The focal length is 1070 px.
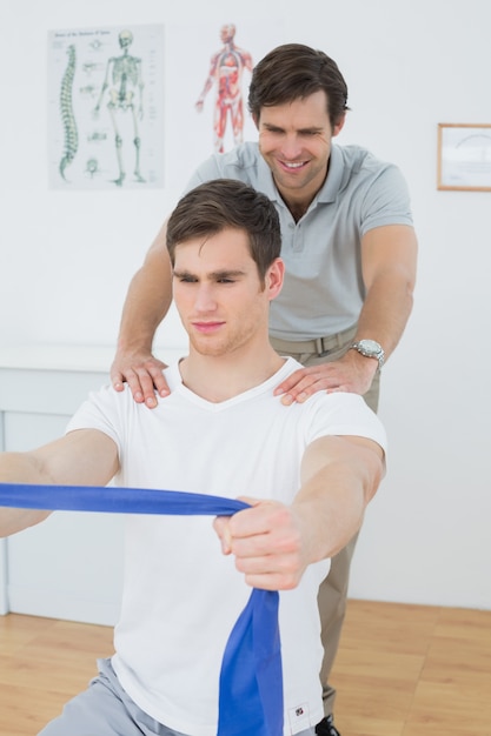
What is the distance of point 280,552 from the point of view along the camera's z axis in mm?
1172

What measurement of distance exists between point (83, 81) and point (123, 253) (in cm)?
62

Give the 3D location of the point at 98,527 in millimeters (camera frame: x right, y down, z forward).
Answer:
(-469, 508, 3414)

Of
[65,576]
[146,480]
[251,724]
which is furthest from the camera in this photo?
[65,576]

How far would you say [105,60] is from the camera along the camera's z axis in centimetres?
374

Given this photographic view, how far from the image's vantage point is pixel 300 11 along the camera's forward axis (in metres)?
3.54

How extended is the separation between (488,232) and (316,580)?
203 cm

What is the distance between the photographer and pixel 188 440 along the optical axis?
5.69ft

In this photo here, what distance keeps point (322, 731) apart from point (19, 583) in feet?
4.31

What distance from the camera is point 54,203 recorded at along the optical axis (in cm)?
386

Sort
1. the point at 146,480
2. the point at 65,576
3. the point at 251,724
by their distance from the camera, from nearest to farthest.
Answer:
the point at 251,724
the point at 146,480
the point at 65,576

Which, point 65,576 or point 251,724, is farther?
point 65,576

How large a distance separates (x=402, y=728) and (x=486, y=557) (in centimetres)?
99

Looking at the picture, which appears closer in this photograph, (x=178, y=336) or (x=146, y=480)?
(x=146, y=480)

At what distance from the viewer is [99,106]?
12.4 ft

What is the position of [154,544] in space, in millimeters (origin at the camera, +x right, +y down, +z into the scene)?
(-143, 279, 1688)

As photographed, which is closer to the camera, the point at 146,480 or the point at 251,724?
the point at 251,724

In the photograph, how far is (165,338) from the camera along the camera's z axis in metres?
3.77

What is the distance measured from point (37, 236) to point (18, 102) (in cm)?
48

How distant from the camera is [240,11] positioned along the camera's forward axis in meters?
3.59

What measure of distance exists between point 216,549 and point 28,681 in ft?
5.19

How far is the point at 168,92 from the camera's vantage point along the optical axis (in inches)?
145

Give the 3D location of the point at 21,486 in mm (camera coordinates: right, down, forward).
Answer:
(-281, 149, 1347)
